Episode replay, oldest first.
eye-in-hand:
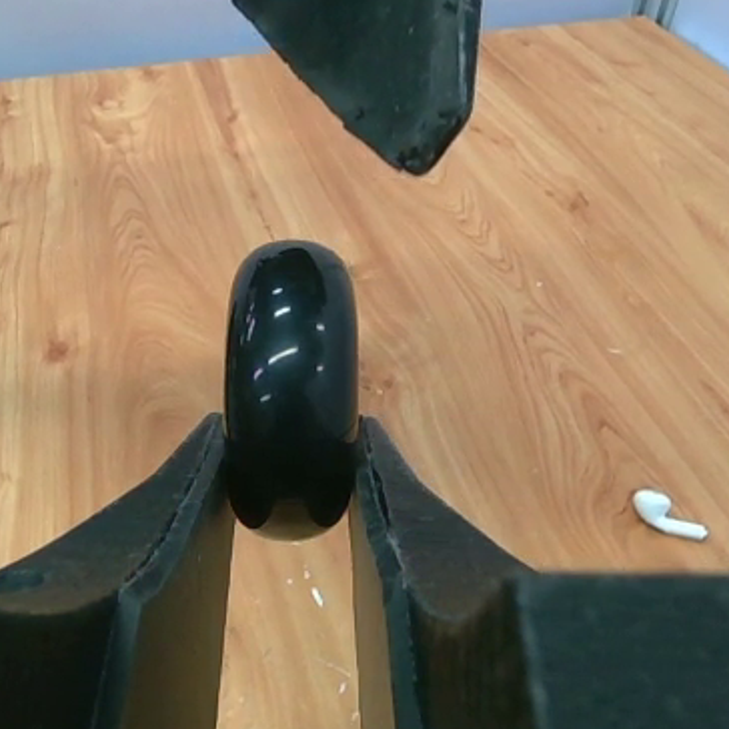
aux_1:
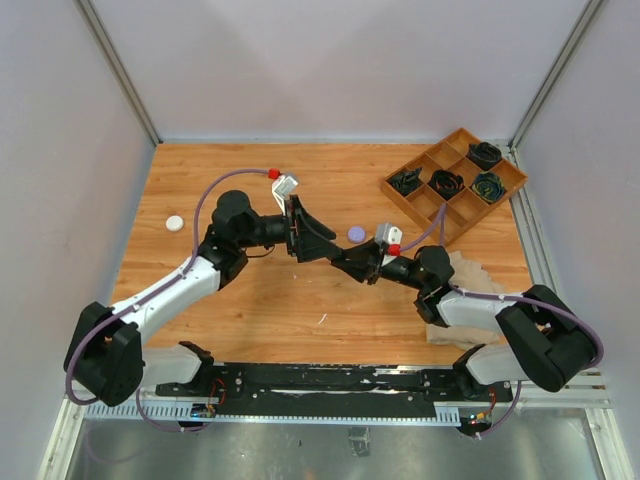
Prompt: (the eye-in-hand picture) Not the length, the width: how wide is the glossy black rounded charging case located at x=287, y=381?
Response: 0.8 inches

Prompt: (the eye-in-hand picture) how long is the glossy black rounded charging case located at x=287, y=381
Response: 1.8 inches

